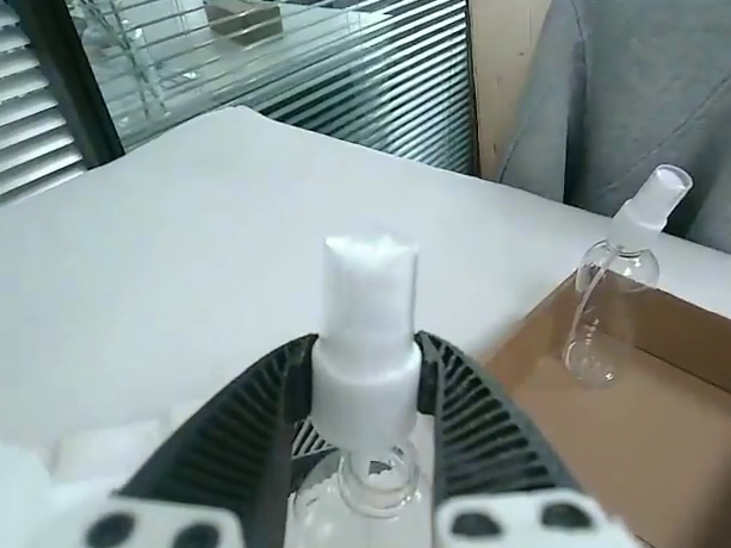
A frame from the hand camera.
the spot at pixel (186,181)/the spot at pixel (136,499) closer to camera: spot at pixel (136,499)
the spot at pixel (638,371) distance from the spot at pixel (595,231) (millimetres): 168
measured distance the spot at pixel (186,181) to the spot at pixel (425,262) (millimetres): 310
